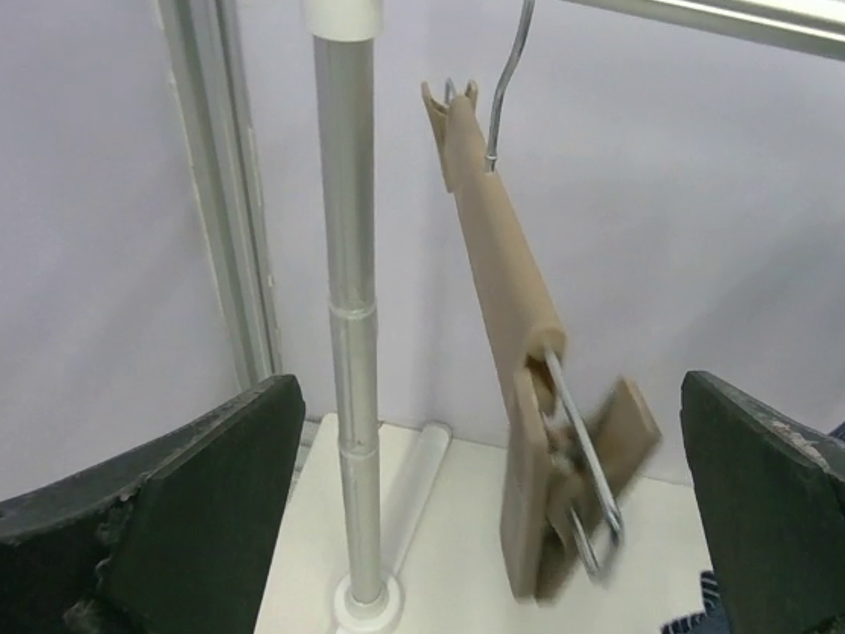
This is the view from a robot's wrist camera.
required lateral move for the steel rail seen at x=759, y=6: right
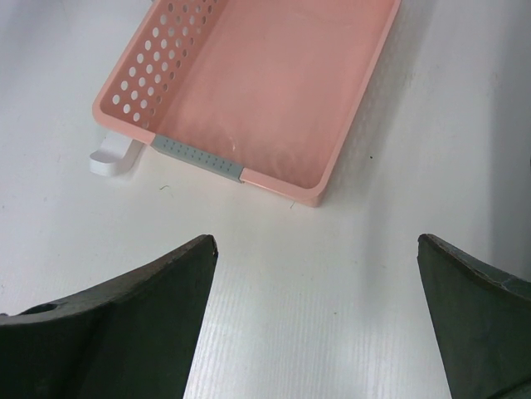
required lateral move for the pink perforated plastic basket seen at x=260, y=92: left
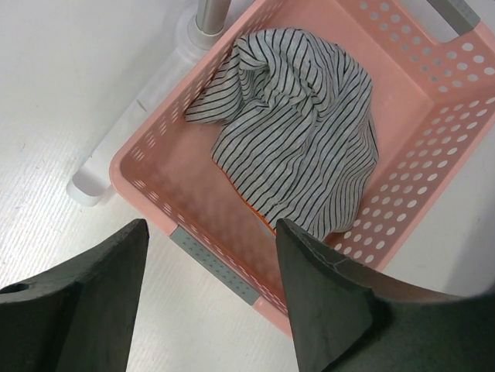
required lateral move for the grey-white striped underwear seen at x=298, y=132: right
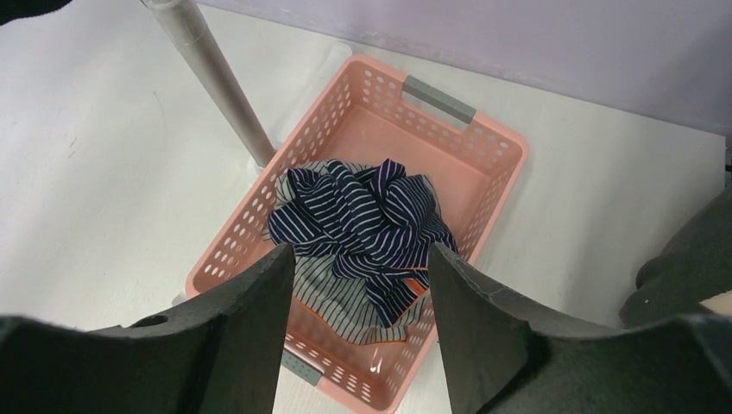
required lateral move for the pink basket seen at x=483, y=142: right
